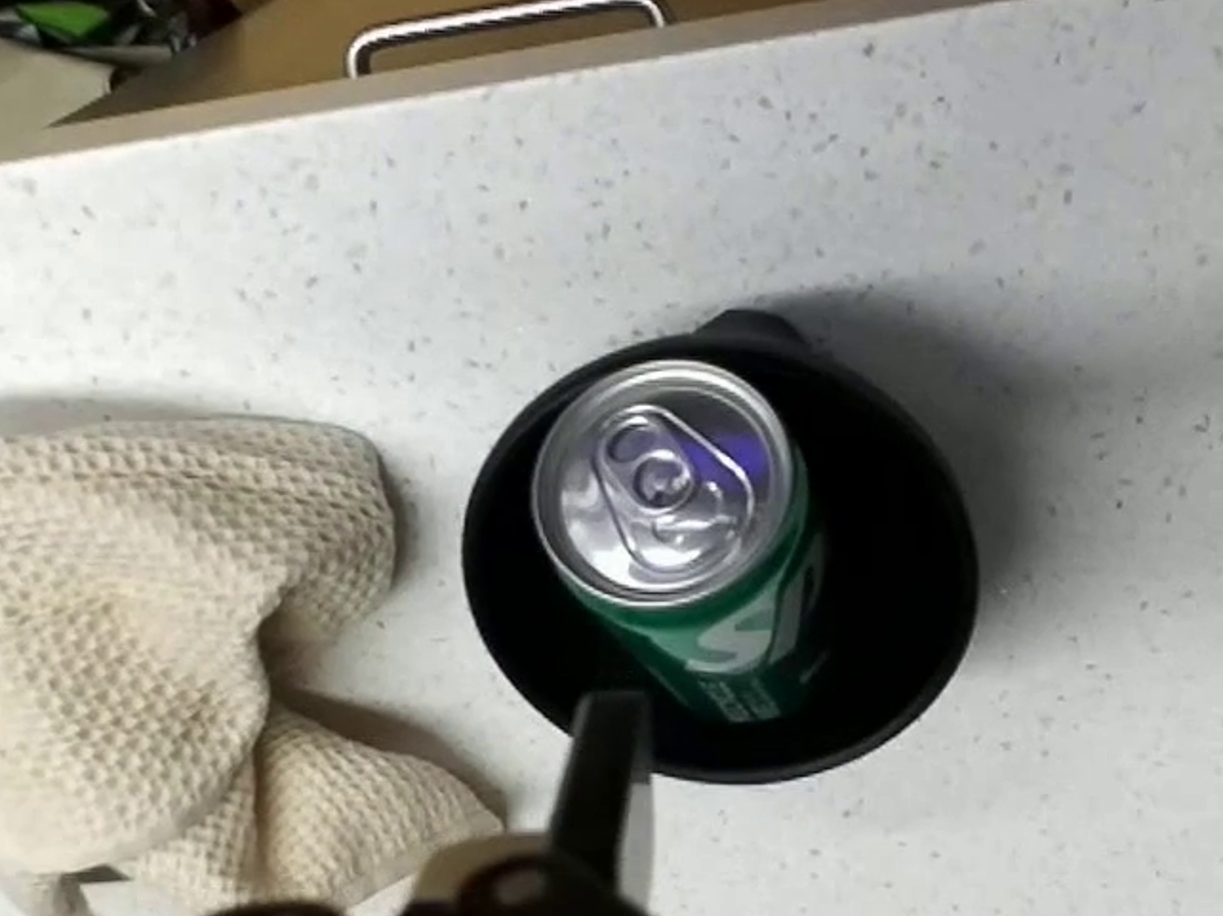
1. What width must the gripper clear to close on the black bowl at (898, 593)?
0.117 m
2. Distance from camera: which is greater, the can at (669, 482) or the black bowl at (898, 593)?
the black bowl
